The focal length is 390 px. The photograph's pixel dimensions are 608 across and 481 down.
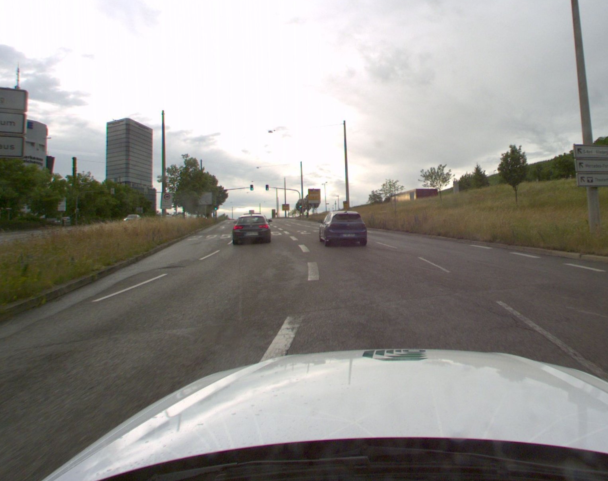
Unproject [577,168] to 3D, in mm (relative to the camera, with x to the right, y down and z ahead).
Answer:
(9355, -2362, 11439)

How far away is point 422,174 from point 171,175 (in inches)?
1138

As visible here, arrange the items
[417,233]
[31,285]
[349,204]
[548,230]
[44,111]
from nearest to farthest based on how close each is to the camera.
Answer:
[31,285]
[44,111]
[548,230]
[417,233]
[349,204]

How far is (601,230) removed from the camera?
1094 centimetres

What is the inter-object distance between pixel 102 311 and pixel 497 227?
14926 mm

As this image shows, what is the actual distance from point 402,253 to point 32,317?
9.16 m

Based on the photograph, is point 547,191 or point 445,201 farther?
point 445,201

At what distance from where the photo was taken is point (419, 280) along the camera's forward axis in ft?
25.0

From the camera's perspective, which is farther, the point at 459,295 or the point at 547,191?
the point at 547,191

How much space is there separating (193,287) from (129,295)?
1.15 metres

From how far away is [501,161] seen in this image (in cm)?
2999

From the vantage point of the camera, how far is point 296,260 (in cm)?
1218

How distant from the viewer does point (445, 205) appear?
41.5m

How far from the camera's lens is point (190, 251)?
57.1 feet

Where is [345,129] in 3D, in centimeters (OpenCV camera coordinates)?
(505, -1288, 4475)

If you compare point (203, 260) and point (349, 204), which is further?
point (349, 204)

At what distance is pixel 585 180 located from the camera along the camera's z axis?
38.5 feet

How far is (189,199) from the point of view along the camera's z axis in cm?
4811

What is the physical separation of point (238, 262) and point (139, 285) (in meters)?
3.22

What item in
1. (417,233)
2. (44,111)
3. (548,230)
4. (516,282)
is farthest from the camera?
(417,233)

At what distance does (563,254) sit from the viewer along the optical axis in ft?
35.8

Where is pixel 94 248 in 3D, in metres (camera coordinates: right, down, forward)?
(-6.21, 0.15, 13.75)

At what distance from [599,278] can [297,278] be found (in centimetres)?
643
